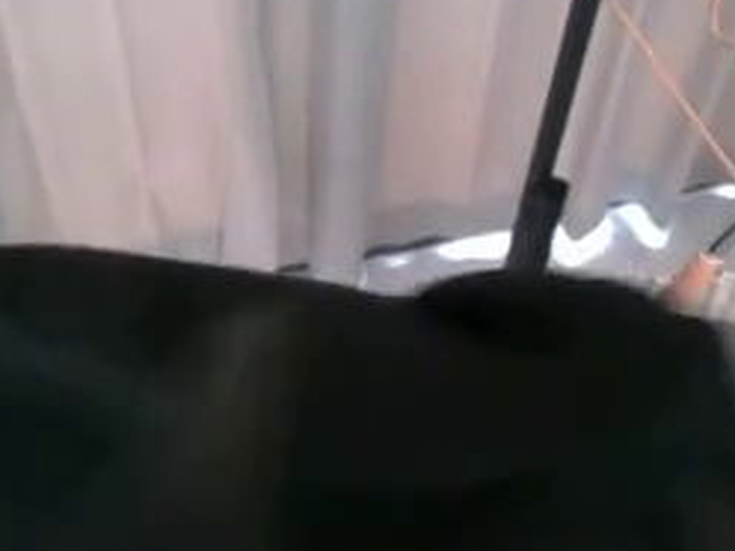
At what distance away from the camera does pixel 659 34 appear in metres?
1.648

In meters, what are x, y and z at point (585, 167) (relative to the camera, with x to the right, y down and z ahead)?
(0.401, -0.195, 1.795)

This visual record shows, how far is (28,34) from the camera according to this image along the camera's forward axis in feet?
4.447

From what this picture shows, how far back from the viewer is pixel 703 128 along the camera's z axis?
1.766 meters

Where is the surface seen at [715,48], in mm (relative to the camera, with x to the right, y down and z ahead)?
(597, -385, 1683)

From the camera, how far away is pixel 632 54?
5.418ft

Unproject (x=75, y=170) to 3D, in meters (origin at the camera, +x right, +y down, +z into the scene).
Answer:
(-0.459, -0.163, 1.530)

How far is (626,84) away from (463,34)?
0.349 metres

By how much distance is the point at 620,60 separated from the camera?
164.9 centimetres

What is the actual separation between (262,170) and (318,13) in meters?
0.279

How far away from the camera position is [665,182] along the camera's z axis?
6.228 ft

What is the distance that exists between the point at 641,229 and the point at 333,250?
2.171 feet

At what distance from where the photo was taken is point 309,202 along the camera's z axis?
165.1 cm

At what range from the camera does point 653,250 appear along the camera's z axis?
6.305 ft

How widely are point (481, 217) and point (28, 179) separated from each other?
81.8 cm

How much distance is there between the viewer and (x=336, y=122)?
58.89 inches

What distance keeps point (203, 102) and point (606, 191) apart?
2.658ft
